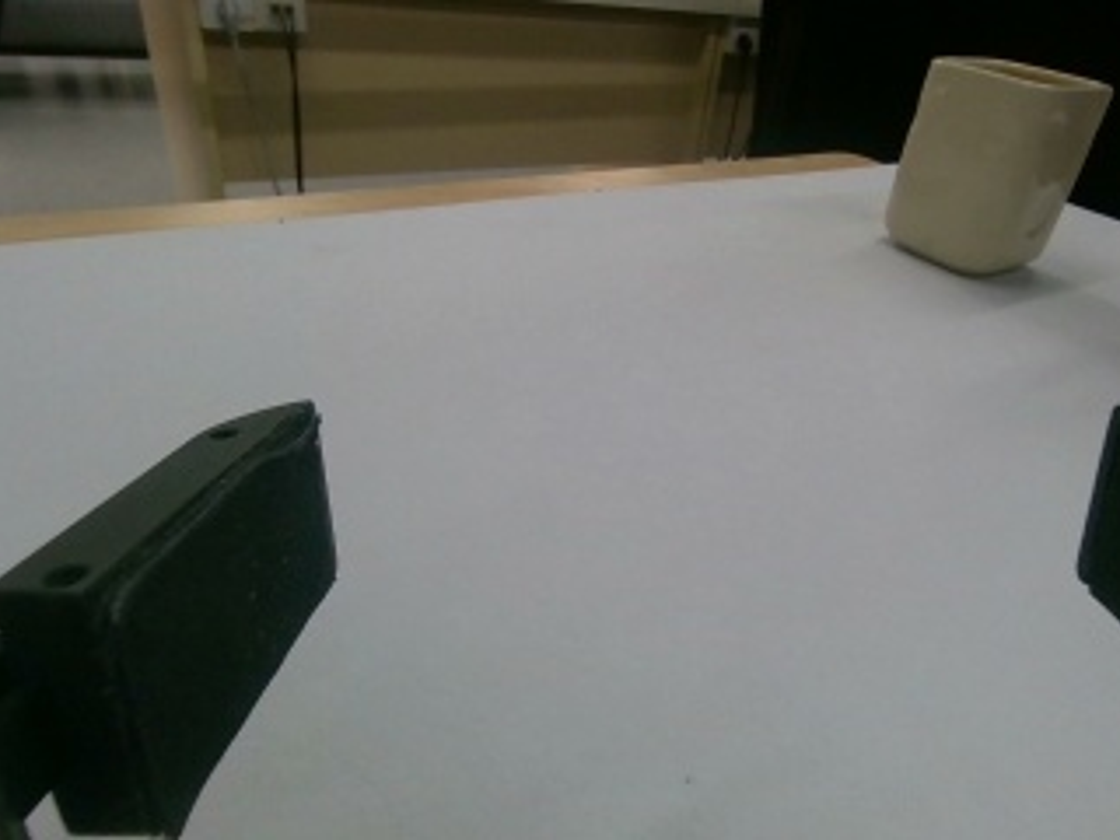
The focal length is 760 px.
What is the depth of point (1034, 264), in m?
0.489
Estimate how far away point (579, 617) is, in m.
0.196
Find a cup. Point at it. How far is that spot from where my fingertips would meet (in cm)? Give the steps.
Where the fingertips would meet: at (691, 470), depth ≈ 11.4 cm
Cup: at (1009, 113), depth ≈ 40.2 cm
Forward = object depth − fingertip depth = 40.2 − 11.4 = 28.8 cm
Right of the fingertips ≈ 19.4 cm
Down from the fingertips ≈ -17.1 cm
Distance = √(forward² + right² + down²) = √(28.8² + 19.4² + (-17.1)²) = 38.7 cm
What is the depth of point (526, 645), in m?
0.186
